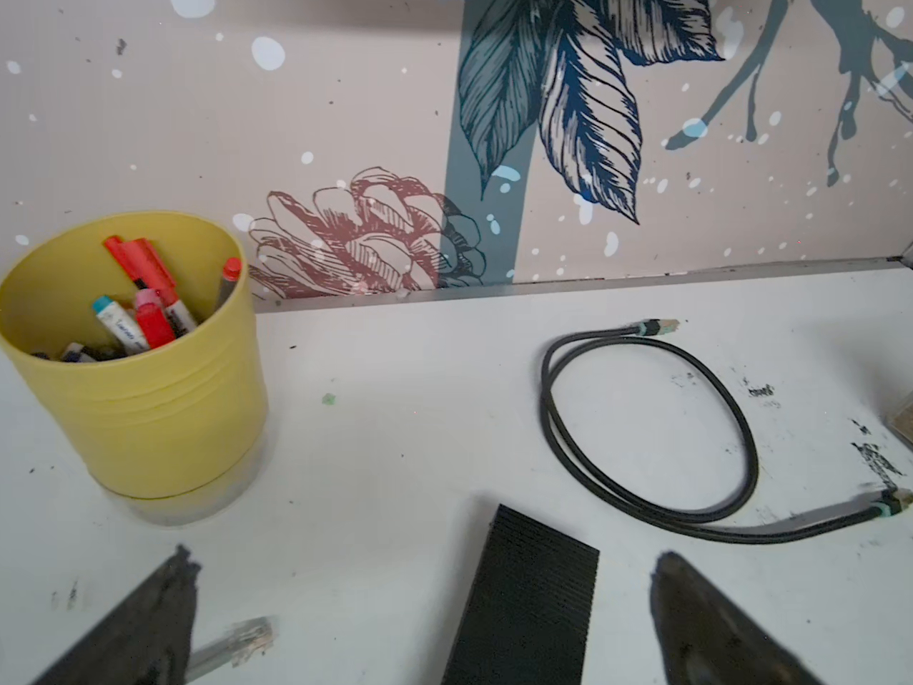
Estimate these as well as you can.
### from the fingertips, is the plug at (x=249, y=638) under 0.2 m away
No.

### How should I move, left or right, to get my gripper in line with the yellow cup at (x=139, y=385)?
Left, as far as I can tell.

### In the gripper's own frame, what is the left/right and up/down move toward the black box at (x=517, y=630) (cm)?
The alignment correction needed for the black box at (x=517, y=630) in gripper coordinates is 5.5 cm to the right and 18.1 cm down.

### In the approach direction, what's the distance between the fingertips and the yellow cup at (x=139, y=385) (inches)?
Approximately 4.6 in.

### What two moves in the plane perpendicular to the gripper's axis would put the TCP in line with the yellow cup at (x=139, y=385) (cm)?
Move the gripper 12.4 cm to the left and 4.2 cm down.

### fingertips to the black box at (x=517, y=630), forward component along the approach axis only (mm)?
About 97 mm, forward only.

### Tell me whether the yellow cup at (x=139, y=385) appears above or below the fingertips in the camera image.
The yellow cup at (x=139, y=385) appears above the fingertips in the camera image.

